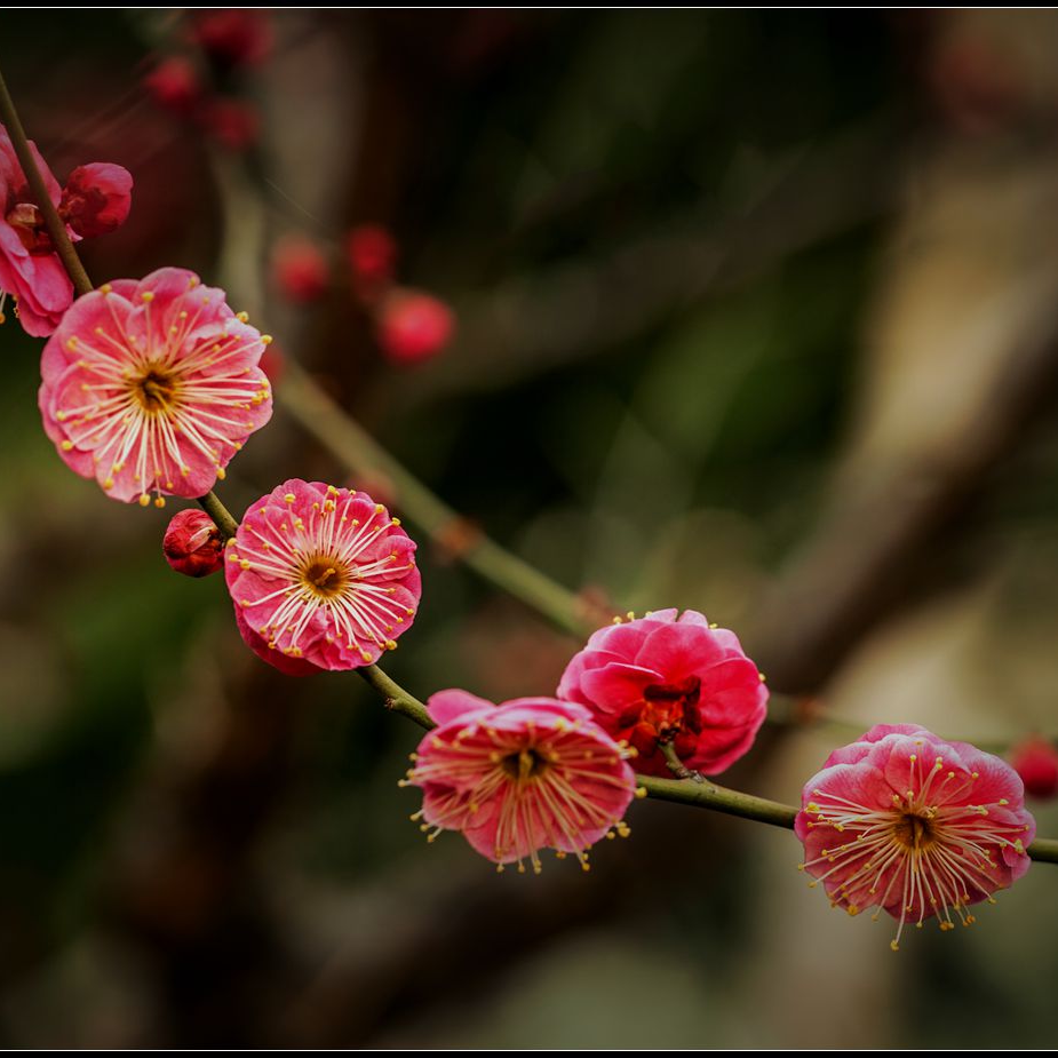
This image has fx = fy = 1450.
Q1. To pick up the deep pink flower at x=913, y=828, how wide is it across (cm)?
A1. 2.4 centimeters

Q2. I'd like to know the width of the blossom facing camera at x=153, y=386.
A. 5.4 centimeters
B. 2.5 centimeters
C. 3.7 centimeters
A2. B. 2.5 centimeters

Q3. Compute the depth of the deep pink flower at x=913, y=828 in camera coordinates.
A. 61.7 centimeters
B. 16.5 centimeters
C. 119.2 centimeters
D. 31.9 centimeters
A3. B. 16.5 centimeters

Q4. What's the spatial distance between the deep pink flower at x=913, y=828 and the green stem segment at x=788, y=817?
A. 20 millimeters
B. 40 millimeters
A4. A. 20 millimeters

